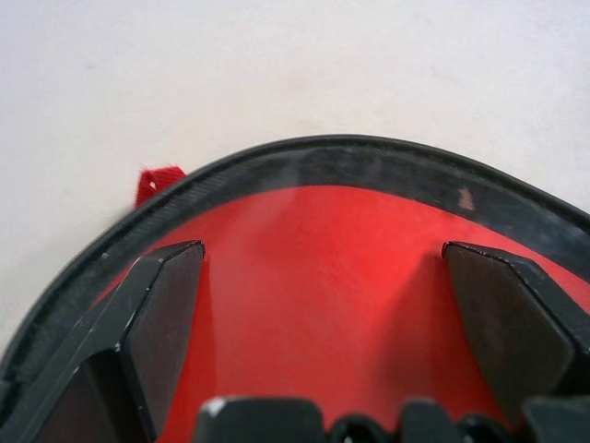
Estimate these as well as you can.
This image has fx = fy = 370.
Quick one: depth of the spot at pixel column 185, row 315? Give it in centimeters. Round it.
9

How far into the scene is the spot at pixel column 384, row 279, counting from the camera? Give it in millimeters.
104

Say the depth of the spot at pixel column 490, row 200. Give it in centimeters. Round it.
12

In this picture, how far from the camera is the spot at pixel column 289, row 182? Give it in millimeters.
121

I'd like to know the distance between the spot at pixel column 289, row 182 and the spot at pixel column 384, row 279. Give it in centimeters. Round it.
4

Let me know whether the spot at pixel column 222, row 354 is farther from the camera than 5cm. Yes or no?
yes

